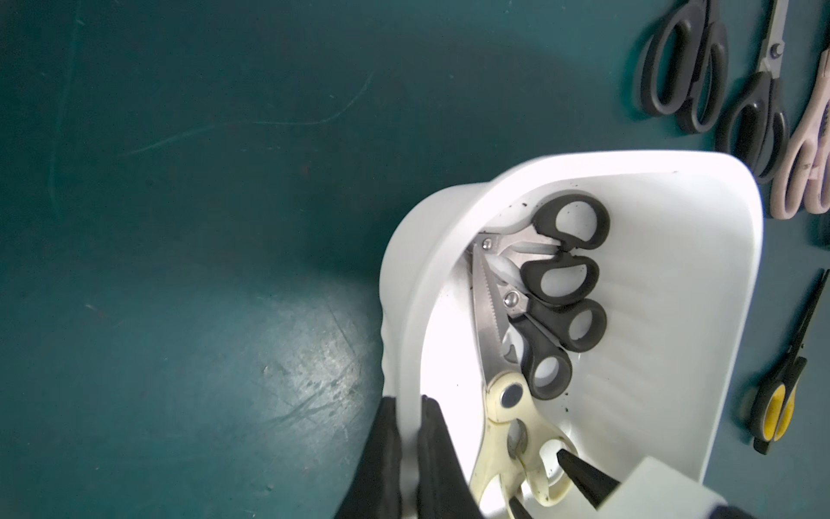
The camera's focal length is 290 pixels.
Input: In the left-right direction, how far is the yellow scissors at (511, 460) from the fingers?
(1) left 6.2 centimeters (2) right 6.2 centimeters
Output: 2
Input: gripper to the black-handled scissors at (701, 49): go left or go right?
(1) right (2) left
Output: 1
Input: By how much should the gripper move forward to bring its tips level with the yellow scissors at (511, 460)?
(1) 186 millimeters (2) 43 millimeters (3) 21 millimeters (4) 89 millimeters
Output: 2
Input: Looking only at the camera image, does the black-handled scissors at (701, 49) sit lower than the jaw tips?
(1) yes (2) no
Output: 2
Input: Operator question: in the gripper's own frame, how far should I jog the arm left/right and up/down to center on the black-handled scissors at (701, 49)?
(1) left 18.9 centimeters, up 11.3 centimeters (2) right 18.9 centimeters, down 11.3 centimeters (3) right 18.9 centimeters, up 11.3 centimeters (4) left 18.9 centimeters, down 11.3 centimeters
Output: 3
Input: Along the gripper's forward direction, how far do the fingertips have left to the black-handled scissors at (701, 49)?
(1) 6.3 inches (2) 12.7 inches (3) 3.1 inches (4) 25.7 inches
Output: 1
